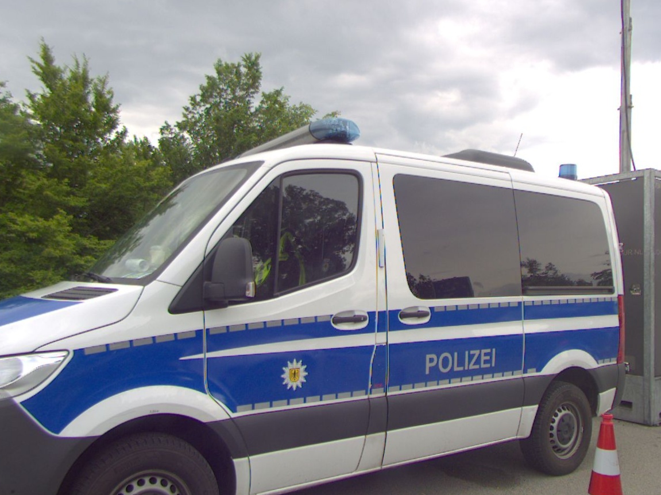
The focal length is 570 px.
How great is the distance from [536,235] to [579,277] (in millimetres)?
732

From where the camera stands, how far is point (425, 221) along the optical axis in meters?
3.71

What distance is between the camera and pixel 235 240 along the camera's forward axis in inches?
192

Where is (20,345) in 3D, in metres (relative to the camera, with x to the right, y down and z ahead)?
(-1.34, 0.41, 2.44)

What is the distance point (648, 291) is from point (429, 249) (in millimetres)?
3805

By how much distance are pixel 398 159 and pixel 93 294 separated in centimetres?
200

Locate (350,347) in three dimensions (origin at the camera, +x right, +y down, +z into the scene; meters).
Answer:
(0.12, 0.56, 3.28)

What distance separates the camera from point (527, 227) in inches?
186

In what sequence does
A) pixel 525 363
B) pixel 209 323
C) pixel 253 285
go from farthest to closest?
1. pixel 253 285
2. pixel 525 363
3. pixel 209 323

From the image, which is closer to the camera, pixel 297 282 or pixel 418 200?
pixel 418 200

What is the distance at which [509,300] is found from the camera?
4.10m

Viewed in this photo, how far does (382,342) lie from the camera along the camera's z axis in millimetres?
3403

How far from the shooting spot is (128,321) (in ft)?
8.68

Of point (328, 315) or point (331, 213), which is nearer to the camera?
point (328, 315)

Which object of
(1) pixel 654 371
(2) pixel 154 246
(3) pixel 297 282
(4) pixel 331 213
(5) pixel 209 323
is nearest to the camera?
(5) pixel 209 323

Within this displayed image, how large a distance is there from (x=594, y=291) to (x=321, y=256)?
96.9 inches

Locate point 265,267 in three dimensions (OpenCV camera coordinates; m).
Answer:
(-0.54, 0.16, 4.69)

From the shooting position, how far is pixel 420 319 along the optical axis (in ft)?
11.8

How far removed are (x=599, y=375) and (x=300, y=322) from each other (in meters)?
2.91

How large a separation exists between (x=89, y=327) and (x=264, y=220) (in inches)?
101

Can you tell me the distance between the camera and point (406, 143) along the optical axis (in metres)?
3.65

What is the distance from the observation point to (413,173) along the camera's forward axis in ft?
12.3

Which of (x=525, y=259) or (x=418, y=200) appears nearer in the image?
(x=418, y=200)
